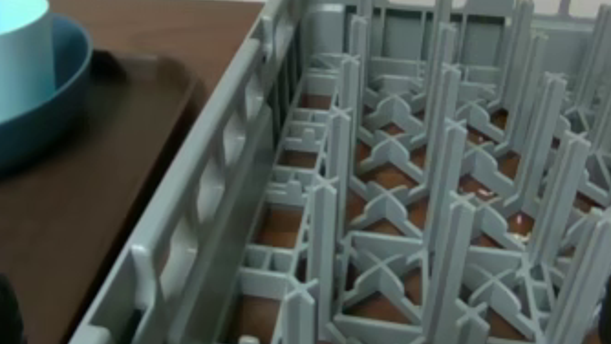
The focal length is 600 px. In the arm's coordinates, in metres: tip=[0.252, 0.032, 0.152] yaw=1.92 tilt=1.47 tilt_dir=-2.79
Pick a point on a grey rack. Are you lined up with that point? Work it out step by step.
Grey rack: at (445, 101)
Going straight down, the gripper lands: below the image
Gap right in the image ≈ 0.081 m
Gap up in the image ≈ 0.228 m
Image right, in the arm's axes = (cos(yaw), sin(yaw)) = (cos(1.92), sin(1.92)) = (-0.342, 0.940)
Image up, in the arm's axes = (-sin(yaw), cos(yaw)) = (-0.940, -0.342)
Move = gap right × image right + gap up × image up = 0.081 × (-0.342, 0.940) + 0.228 × (-0.940, -0.342) = (-0.242, -0.002) m
Goal = tip + move = (0.252, 0.032) + (-0.242, -0.002) = (0.010, 0.030) m
Distance to move = √((-0.242)² + (-0.002)²) = 0.242 m
Lined up (within 0.02 m)? 0.242 ≥ 0.02, so no
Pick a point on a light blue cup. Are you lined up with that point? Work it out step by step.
Light blue cup: at (2, 77)
Going straight down, the gripper lands: below the image
Gap right in the image ≈ -0.183 m
Gap up in the image ≈ 0.255 m
Image right, in the arm's axes = (cos(yaw), sin(yaw)) = (cos(1.92), sin(1.92)) = (-0.342, 0.940)
Image up, in the arm's axes = (-sin(yaw), cos(yaw)) = (-0.940, -0.342)
Move = gap right × image right + gap up × image up = -0.183 × (-0.342, 0.940) + 0.255 × (-0.940, -0.342) = (-0.177, -0.259) m
Goal = tip + move = (0.252, 0.032) + (-0.177, -0.259) = (0.075, -0.227) m
Distance to move = √((-0.177)² + (-0.259)²) = 0.314 m
Lined up (within 0.02 m)? 0.314 ≥ 0.02, so no
